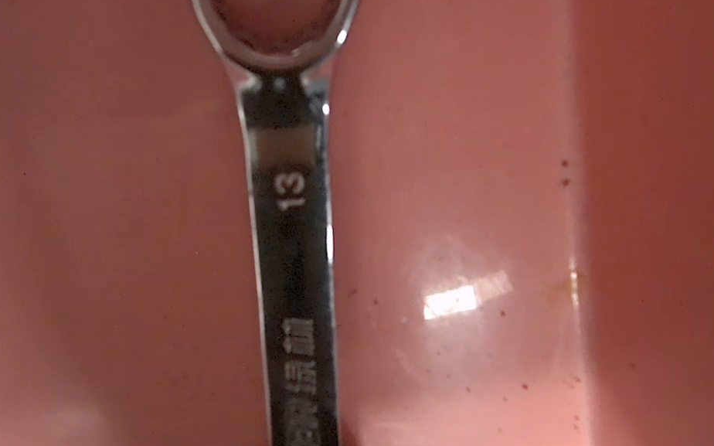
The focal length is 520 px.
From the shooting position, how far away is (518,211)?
3.09 inches

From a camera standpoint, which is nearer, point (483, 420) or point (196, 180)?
point (196, 180)

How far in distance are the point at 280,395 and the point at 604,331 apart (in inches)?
2.02

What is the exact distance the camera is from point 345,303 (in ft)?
0.265

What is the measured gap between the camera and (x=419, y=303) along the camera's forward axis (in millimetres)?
83

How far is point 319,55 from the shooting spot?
0.211 ft

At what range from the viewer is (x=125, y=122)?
0.221 ft

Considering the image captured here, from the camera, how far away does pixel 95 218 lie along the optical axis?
72 millimetres

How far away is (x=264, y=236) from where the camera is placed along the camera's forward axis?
7.3cm

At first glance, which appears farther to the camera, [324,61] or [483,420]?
[483,420]

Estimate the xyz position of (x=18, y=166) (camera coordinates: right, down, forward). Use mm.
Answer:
(-47, -7, 68)

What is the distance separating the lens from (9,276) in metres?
0.074

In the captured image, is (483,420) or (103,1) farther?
(483,420)

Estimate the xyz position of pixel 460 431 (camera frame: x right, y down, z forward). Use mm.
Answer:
(17, 34, 94)

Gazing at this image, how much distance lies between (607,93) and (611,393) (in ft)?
0.154

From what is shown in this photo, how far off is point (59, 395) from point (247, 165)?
5.0cm

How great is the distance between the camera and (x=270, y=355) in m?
0.079

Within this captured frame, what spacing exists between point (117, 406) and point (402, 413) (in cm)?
4.8

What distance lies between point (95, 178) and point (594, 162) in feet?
0.228

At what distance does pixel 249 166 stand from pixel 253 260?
1.4cm

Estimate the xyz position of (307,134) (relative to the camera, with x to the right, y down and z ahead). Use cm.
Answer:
(-0.7, -1.1, 6.8)
